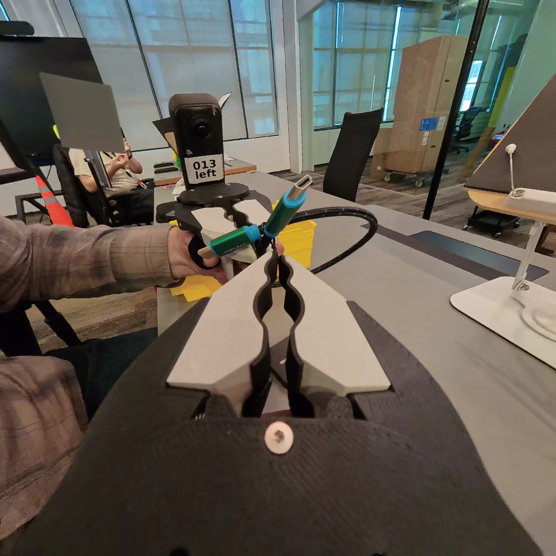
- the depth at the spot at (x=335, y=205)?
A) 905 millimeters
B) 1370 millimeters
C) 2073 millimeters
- A
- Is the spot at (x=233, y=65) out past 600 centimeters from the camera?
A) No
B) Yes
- A
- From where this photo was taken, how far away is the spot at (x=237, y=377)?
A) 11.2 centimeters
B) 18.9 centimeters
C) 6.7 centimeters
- C
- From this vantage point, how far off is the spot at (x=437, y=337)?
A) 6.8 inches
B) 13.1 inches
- B
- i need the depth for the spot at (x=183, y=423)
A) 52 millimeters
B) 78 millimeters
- A
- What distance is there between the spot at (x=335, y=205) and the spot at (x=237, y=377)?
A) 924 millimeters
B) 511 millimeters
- A
